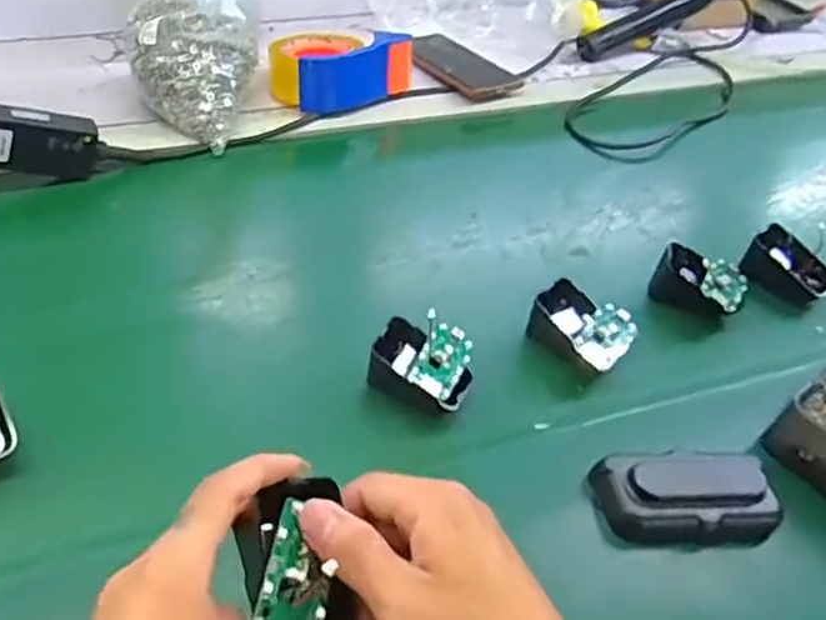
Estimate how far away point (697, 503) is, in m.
0.433
